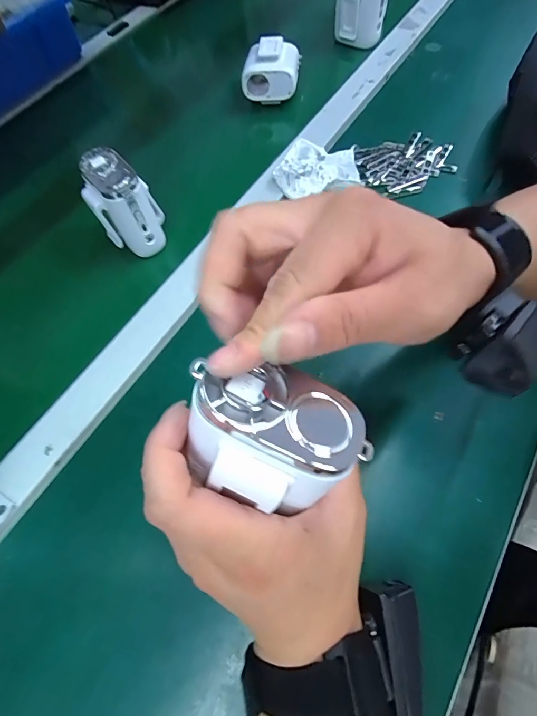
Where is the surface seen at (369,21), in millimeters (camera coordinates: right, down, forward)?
(139, -463, 513)

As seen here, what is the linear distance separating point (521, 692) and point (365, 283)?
224mm

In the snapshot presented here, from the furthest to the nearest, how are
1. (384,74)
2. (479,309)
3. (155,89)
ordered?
(155,89)
(384,74)
(479,309)

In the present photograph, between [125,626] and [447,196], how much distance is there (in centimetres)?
47.2

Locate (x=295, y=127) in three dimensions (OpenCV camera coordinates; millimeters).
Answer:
(38, -321, 520)

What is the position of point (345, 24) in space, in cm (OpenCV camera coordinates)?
(10.8, -46.7, 52.2)

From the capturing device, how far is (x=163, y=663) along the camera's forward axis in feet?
0.755

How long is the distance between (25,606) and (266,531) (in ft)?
0.715

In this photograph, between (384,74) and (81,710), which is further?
(384,74)

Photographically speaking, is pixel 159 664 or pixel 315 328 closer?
pixel 315 328

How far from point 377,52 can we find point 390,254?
534mm

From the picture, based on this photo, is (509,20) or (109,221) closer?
(109,221)

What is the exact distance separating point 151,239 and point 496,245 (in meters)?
0.308

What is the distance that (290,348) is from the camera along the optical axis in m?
0.128

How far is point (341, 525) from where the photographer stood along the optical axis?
0.522ft

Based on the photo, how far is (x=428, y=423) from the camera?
288 mm

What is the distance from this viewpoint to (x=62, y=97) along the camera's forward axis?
60.7cm

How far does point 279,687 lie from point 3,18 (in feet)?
2.492

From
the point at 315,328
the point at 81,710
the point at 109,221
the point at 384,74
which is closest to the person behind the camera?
the point at 315,328

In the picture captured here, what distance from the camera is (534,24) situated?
63.5 cm

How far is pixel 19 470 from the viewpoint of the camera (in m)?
0.292

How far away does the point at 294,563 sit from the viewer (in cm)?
14.5

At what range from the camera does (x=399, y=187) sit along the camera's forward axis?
1.307 feet
